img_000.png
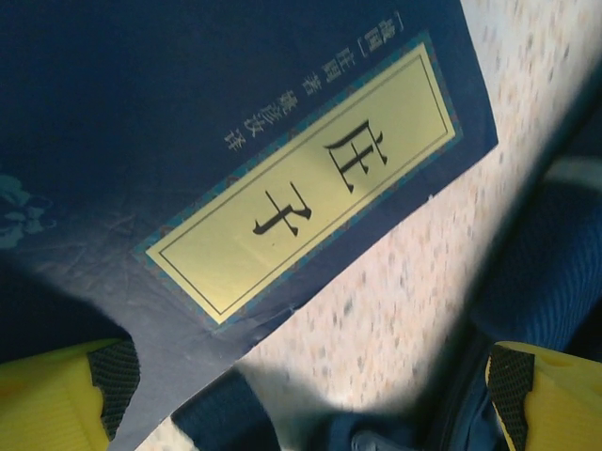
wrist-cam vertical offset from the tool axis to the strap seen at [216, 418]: 0.038 m down
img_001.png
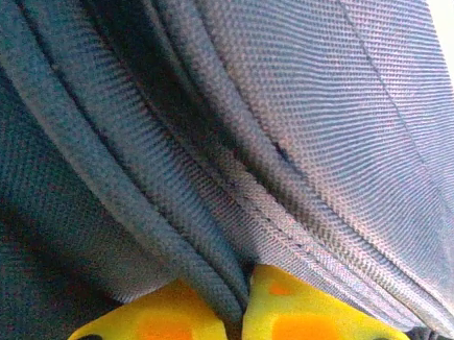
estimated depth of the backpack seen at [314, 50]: 0.076 m
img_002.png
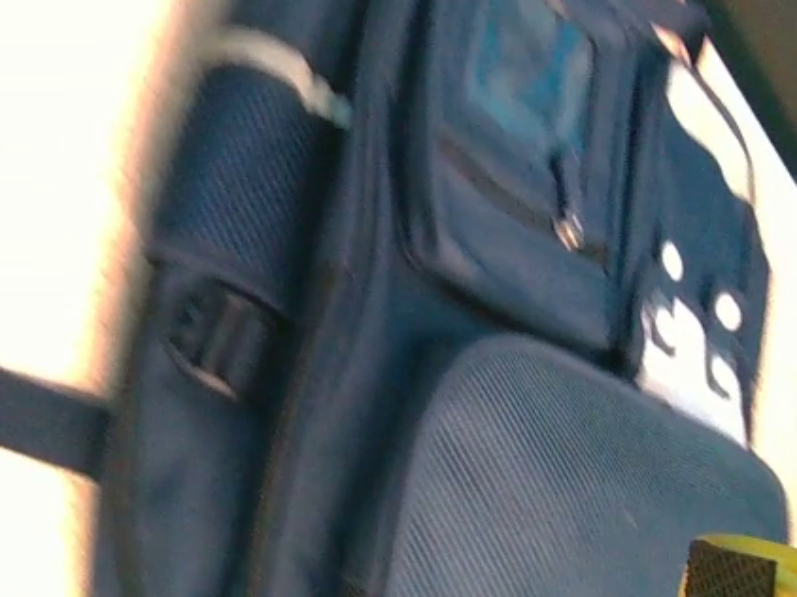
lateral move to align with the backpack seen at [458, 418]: 0.043 m right
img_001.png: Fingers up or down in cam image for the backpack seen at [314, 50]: Up
